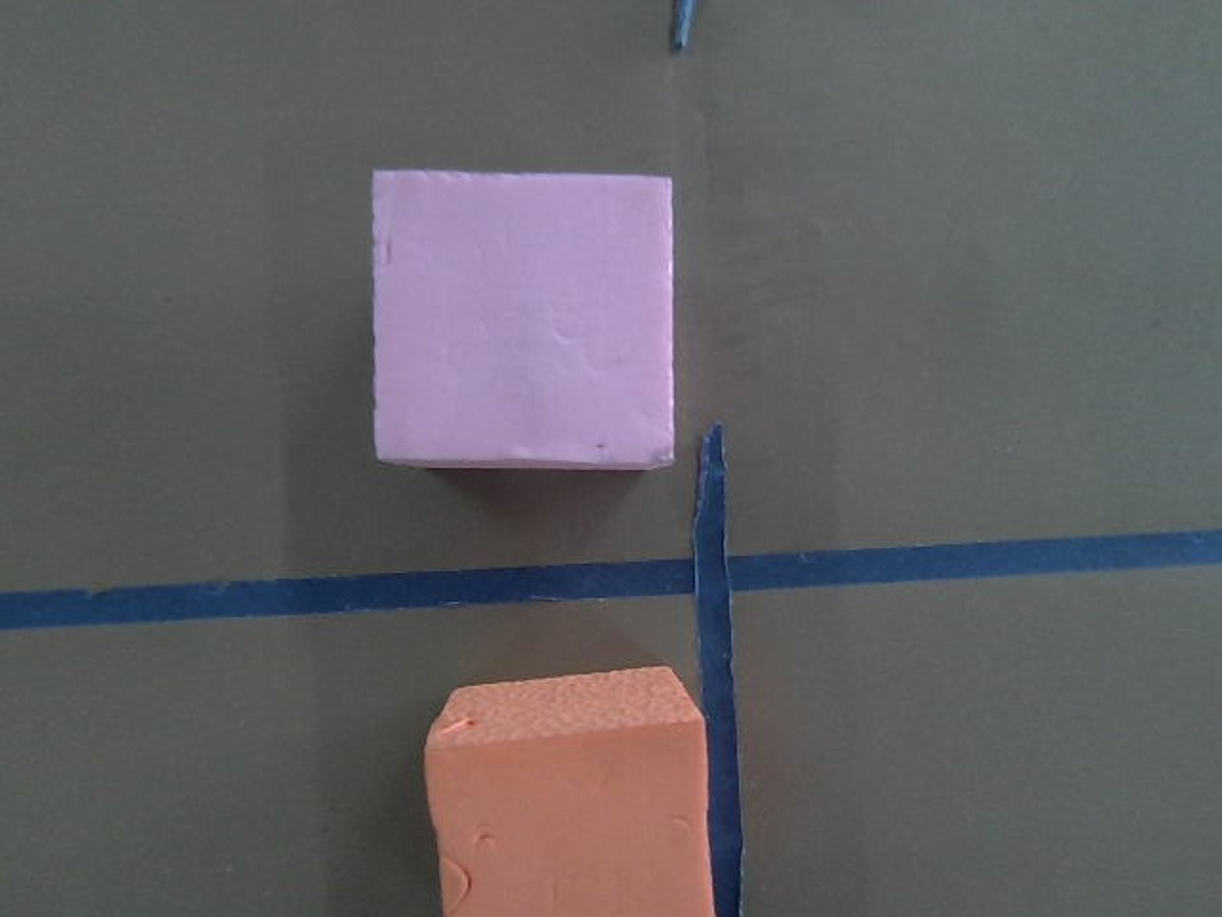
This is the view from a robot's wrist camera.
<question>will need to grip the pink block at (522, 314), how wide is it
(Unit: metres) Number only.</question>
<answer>0.067</answer>
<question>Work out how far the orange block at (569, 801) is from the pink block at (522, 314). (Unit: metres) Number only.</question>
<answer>0.108</answer>
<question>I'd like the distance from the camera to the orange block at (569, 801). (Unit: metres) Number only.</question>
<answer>0.194</answer>
